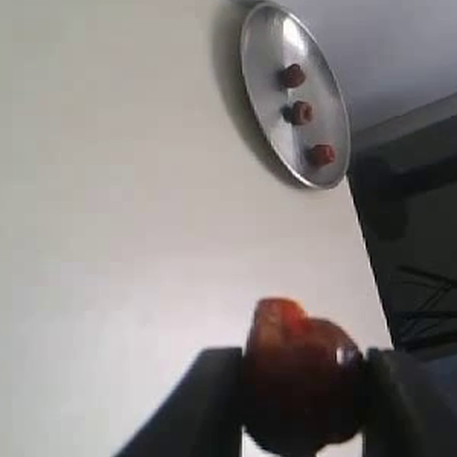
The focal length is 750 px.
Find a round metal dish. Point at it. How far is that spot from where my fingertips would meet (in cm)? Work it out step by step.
Where the fingertips would meet: pixel (311, 402), depth: about 12.0 cm
Round metal dish: pixel (276, 40), depth: about 81.1 cm
Ahead = object depth - fingertip depth = 81.1 - 12.0 = 69.1 cm
Right of the fingertips: about -2.9 cm
Down from the fingertips: about -20.8 cm
Distance = sqrt(ahead^2 + right^2 + down^2) = sqrt(69.1^2 + (-2.9)^2 + (-20.8)^2) = 72.2 cm
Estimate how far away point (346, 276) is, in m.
0.80
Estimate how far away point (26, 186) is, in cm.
47.1
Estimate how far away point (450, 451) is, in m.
0.09
